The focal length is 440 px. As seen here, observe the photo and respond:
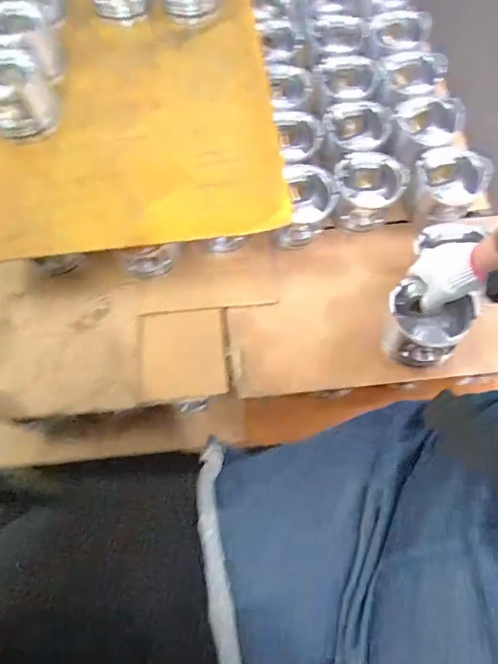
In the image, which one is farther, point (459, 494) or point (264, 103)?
point (264, 103)

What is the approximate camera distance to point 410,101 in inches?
30.84

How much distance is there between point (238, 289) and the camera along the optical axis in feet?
2.403

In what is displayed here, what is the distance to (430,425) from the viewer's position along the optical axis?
0.333 m

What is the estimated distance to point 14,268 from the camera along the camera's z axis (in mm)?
725

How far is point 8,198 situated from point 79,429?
1.264 feet

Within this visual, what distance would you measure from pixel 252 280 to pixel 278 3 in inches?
23.10

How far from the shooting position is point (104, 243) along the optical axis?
641mm

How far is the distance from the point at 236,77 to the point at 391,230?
0.403 m

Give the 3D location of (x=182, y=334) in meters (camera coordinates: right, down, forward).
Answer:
(-0.108, 0.004, 0.709)

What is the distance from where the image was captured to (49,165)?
2.292 feet

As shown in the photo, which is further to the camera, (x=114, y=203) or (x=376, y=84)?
(x=376, y=84)

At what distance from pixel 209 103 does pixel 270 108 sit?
0.355ft

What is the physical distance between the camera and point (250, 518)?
32.9 centimetres

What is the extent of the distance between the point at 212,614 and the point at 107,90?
76.3 centimetres

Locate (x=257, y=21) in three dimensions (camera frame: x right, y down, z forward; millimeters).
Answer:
(17, -609, 857)

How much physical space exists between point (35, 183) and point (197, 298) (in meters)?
0.310

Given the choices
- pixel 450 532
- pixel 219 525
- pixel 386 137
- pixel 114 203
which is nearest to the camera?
pixel 450 532

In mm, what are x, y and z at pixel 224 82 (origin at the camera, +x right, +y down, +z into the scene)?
(-44, -453, 793)

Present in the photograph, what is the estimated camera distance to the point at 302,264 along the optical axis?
761mm

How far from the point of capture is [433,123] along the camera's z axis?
788 millimetres

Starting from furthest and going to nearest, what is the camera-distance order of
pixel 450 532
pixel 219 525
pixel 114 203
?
pixel 114 203, pixel 219 525, pixel 450 532

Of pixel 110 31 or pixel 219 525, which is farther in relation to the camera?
pixel 110 31
